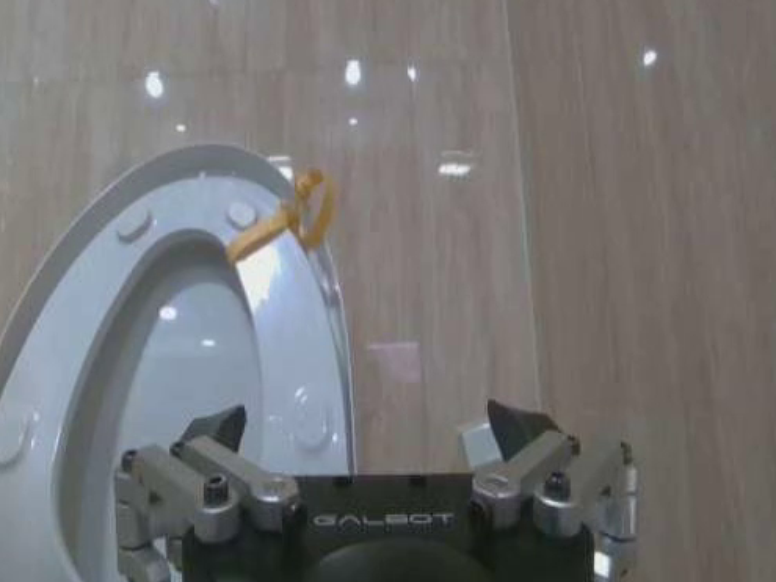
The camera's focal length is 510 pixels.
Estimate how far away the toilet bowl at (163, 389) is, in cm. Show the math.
Physical span ≈ 36.0 cm
Opposite edges: (0, 389), (350, 389)
Span in the image = 350 − 0 = 350 px
Depth = focal length × physical span / span in the image = 510 × 36.0 / 350 = 52.5 cm
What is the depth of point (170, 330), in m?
0.591
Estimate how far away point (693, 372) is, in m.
0.455
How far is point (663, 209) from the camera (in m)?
0.493
